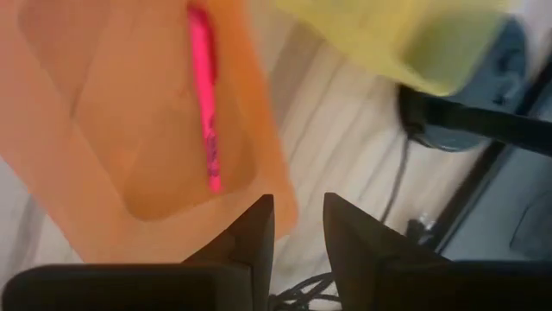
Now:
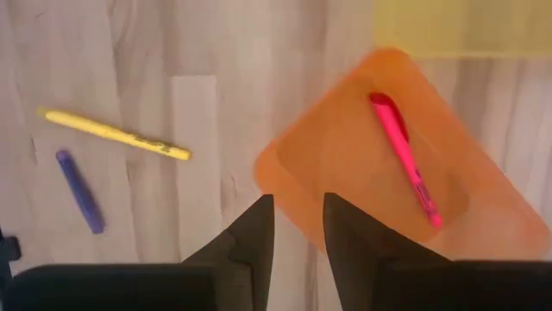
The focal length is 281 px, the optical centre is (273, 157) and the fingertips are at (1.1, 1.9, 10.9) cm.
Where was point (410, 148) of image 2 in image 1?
[213, 91]
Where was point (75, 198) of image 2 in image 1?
out of view
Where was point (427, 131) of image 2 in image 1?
[239, 83]
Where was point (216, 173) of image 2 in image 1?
out of view
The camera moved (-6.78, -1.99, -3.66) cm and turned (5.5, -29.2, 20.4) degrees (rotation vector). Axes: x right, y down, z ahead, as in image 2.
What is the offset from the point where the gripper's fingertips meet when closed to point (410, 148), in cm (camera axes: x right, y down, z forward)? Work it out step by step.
Match in image 1: (213, 91)
Lens distortion: small
Corrected for the turn = (213, 91) rotated by (-5.5, 29.2, -20.4) degrees = (342, 118)
Disparity in x = 342 - 410 = -68 px
Pixels from centre = 342 - 273 = 69 px
Depth = (focal length * move right - pixels from centre * move ahead) / disparity = (281 * (-6.78) - 69 * (-3.66)) / (-68) = (-1905.18 - (-252.54)) / (-68) = -1652.64 / (-68) = 24.3 cm
Right of the camera ≈ 12.0 cm
Down from the camera ≈ -0.9 cm
Offset = (right, down, depth) - fingertips = (12.0, -0.9, 24.3) - (1.1, 1.9, 10.9) = (10.9, -2.8, 13.4) cm
Between the fingers? no
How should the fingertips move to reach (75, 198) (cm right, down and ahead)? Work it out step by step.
Match in image 1: out of view, so can't triangulate
Estimated depth ≈ 27.3 cm
Right of the camera ≈ -19.5 cm
Down from the camera ≈ 4.0 cm
Offset = (right, down, depth) - fingertips = (-19.5, 4.0, 27.3) - (1.1, 1.9, 10.9) = (-20.6, 2.1, 16.4) cm
Between the fingers? no
